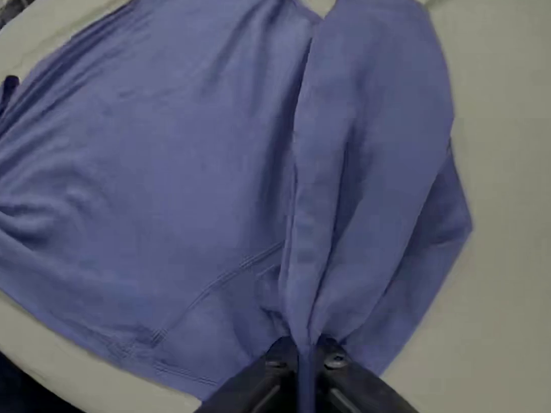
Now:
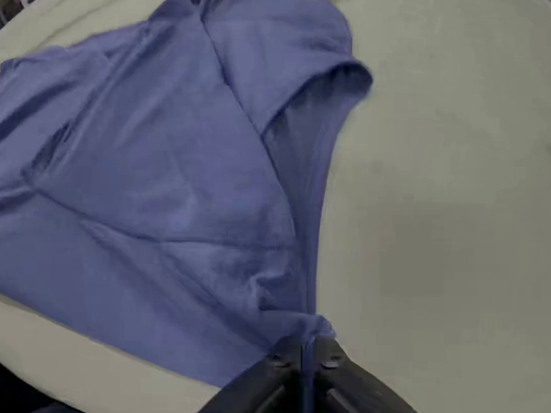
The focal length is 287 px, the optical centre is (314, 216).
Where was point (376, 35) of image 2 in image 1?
[490, 50]
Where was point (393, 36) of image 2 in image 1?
[504, 53]
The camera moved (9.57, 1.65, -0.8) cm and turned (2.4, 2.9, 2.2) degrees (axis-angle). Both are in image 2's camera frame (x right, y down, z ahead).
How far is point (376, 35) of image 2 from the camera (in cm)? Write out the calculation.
Same point in image 1: (490, 50)
Lens distortion: too large to triangulate
Depth ≈ 24.3 cm
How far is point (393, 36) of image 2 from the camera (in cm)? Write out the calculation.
Same point in image 1: (504, 53)
Lens distortion: too large to triangulate
Depth ≈ 24.4 cm
